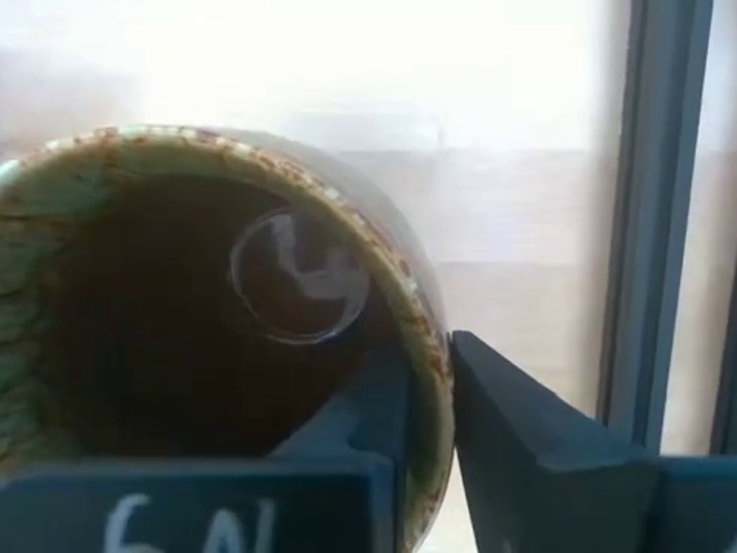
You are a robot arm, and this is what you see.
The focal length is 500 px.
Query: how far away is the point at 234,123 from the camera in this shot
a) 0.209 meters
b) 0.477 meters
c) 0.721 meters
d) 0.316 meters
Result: a) 0.209 meters
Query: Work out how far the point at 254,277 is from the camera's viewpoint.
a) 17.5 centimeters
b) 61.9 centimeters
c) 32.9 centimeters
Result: a) 17.5 centimeters
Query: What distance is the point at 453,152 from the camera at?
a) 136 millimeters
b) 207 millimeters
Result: b) 207 millimeters
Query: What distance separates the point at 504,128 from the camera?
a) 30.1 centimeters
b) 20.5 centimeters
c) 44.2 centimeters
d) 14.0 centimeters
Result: b) 20.5 centimeters
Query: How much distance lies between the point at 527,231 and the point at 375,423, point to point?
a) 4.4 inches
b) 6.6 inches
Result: b) 6.6 inches
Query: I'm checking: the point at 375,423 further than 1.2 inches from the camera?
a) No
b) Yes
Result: b) Yes
